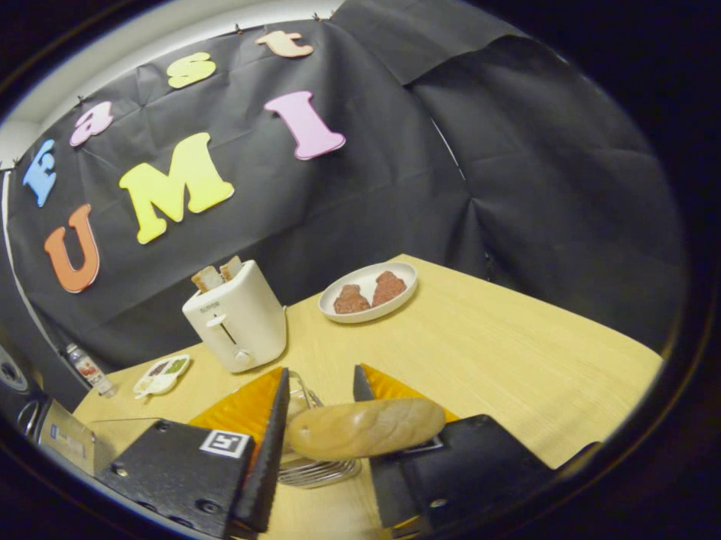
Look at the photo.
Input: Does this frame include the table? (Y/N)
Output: Y
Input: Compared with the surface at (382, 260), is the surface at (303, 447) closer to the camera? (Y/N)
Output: Y
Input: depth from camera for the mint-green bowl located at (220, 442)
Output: No mint-green bowl in view, so I can't say.
